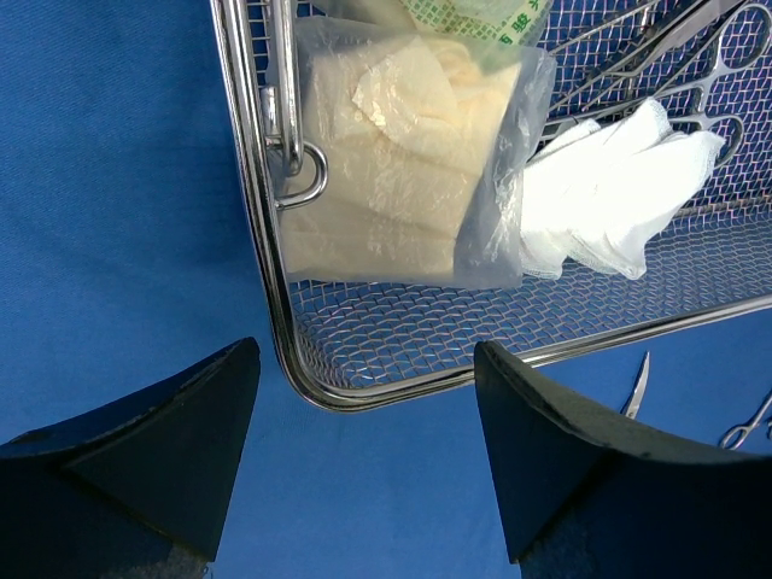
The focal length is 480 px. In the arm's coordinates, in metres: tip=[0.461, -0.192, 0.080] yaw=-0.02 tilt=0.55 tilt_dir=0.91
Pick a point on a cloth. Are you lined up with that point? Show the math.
Cloth: at (607, 187)
Where the gripper would land: (328, 284)
Gap right in the picture: about 0.120 m
Gap up in the picture: about 0.034 m
Picture right, in the arm's axes = (cos(yaw), sin(yaw)) = (cos(-0.02), sin(-0.02)) = (1.000, -0.020)
Picture up, in the arm's axes = (-sin(yaw), cos(yaw)) = (0.020, 1.000)
Move = gap right * picture right + gap up * picture up = 0.120 * (1.000, -0.020) + 0.034 * (0.020, 1.000) = (0.121, 0.032) m
Goal = tip + move = (0.461, -0.192) + (0.121, 0.032) = (0.582, -0.160) m
Length of the move = sqrt(0.121^2 + 0.032^2) = 0.125 m
Lined up (within 0.02 m)? 0.125 >= 0.02, so no
